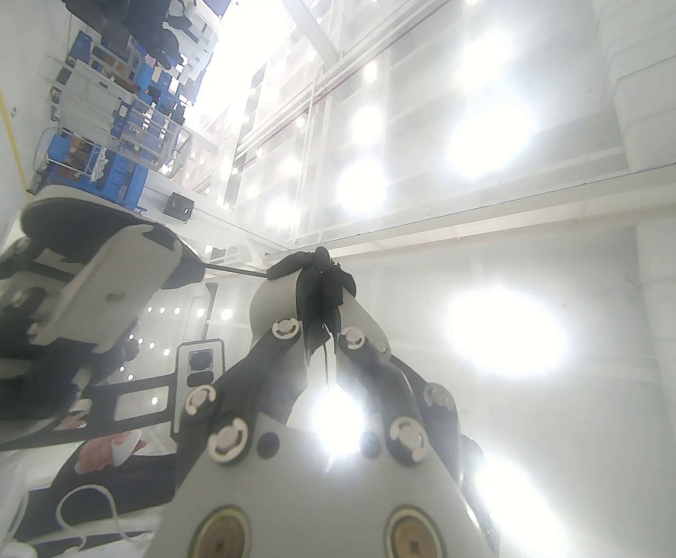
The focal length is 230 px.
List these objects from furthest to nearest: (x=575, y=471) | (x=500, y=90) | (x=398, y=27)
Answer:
(x=398, y=27)
(x=500, y=90)
(x=575, y=471)

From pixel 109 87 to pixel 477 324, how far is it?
8.20 metres

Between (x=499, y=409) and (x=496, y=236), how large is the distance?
3.32 m

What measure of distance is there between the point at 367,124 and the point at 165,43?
6082mm

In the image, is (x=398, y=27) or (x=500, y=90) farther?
(x=398, y=27)

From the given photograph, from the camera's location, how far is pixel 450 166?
5.33 meters

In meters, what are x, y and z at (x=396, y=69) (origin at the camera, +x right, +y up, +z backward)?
(2.176, 6.305, -7.141)

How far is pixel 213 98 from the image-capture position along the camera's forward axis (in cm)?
925.4

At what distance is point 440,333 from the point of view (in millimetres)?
5208

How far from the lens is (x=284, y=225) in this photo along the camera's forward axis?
9.11 meters

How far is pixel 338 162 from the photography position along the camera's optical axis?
26.232 ft

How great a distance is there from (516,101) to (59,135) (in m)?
8.74

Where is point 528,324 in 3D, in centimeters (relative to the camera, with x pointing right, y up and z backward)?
(372.9, -86.8, -431.7)

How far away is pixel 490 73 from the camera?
5.17 metres

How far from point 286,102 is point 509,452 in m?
12.45

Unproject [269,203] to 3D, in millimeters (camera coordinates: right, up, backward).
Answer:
(-2195, 2900, -9185)

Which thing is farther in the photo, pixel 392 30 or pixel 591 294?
pixel 392 30

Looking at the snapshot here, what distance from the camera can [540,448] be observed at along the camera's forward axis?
3.85 meters

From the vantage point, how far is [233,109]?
9735 millimetres

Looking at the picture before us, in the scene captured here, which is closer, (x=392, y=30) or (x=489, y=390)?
(x=489, y=390)

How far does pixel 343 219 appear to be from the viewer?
24.161ft

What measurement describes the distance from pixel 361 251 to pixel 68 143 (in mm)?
6572

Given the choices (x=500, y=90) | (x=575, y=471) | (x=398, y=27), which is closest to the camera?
(x=575, y=471)
